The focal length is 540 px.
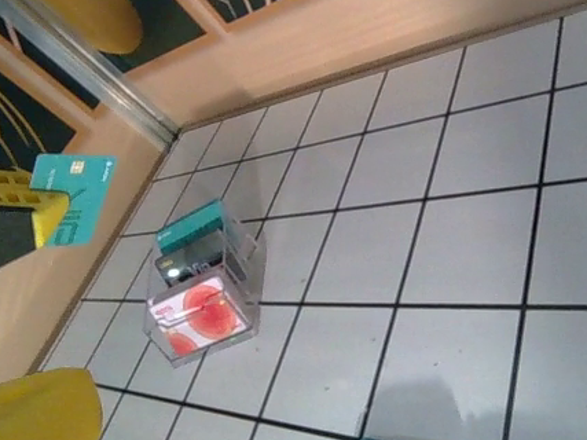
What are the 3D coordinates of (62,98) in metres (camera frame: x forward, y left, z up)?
(0.856, 0.350, 0.186)

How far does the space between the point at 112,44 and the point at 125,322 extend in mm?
430

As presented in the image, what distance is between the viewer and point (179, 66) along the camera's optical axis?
2.688 feet

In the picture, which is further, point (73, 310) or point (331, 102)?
point (73, 310)

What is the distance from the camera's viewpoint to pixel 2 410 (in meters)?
0.081

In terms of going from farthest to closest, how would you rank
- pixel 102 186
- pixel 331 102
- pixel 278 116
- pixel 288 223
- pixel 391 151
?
pixel 278 116 > pixel 331 102 > pixel 288 223 > pixel 391 151 > pixel 102 186

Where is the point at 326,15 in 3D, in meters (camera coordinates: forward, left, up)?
(0.633, -0.040, 0.242)

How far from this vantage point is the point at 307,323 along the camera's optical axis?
0.464 meters

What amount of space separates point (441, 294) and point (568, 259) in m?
0.092

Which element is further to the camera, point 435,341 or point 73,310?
point 73,310

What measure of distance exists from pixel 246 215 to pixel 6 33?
0.479 meters

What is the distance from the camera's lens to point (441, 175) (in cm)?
46.0

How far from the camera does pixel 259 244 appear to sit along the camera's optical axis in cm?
56.9

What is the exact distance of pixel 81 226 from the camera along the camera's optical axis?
1.360ft

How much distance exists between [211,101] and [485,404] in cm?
66.1

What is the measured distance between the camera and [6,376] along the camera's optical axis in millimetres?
776

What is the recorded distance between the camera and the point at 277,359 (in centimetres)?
46.2

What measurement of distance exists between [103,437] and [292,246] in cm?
25.8

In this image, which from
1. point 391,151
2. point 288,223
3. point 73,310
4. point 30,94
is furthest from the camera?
point 30,94

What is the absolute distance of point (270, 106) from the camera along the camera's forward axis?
0.753 meters

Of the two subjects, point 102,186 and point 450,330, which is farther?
point 102,186

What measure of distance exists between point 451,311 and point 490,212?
0.084 meters

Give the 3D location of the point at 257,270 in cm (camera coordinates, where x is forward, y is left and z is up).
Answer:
(53.6, 3.3, -4.8)
